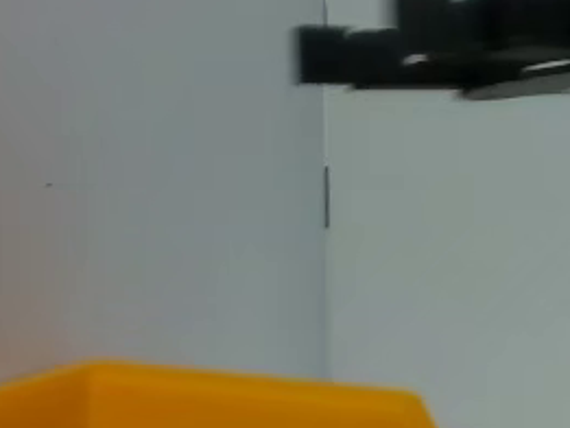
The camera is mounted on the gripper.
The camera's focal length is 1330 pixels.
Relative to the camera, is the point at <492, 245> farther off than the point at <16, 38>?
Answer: yep
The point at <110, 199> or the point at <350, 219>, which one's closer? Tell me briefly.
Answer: The point at <110, 199>, by the look of it.
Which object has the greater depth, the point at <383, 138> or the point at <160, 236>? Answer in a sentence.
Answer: The point at <383, 138> is farther.
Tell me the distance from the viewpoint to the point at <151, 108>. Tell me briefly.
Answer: 72.4 cm, roughly.
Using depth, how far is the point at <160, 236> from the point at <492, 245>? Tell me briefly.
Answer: Close to 26.0 cm.
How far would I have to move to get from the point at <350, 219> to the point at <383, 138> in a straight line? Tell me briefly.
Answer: Around 6.3 cm, point to point.
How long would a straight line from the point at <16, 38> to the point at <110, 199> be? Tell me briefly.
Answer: About 11.0 cm apart.
